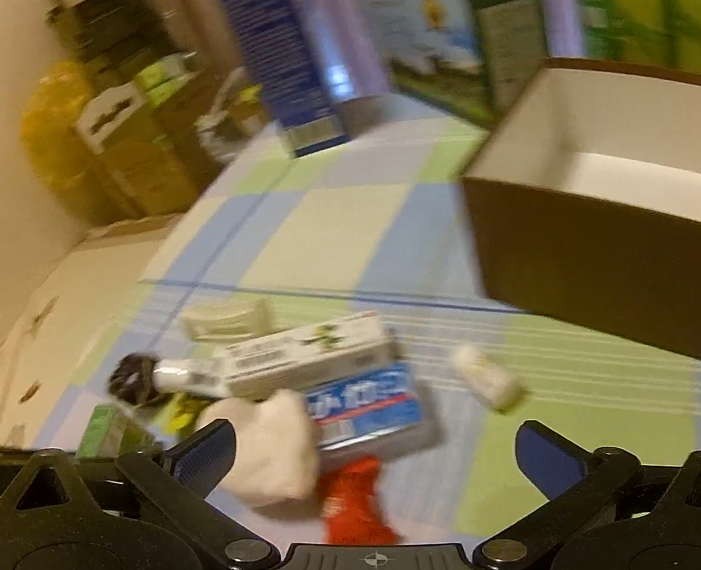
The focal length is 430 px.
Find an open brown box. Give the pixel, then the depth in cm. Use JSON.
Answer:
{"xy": [639, 265], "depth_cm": 22.2}

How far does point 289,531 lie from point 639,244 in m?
0.288

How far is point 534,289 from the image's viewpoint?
0.989 ft

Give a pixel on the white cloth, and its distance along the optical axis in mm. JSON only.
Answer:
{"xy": [274, 450], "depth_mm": 256}

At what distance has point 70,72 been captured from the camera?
4.208 feet

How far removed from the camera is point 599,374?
10.41 inches

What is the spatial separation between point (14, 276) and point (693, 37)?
79.91 inches

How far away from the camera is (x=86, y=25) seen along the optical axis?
4.512 feet

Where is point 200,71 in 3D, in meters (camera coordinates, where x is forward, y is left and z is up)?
(1.332, 0.524, 0.746)

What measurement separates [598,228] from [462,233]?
7.48 inches

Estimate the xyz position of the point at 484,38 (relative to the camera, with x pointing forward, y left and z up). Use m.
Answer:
(0.434, -0.149, 0.288)

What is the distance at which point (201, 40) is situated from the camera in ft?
5.537

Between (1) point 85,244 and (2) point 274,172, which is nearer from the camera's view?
(2) point 274,172

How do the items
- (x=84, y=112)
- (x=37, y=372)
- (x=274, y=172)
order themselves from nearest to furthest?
(x=274, y=172)
(x=37, y=372)
(x=84, y=112)

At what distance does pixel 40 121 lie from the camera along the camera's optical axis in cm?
123.4

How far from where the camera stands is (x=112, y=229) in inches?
59.71

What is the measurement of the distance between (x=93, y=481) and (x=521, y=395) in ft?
0.883

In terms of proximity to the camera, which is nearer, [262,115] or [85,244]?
[262,115]

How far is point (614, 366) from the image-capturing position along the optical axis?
0.264 m
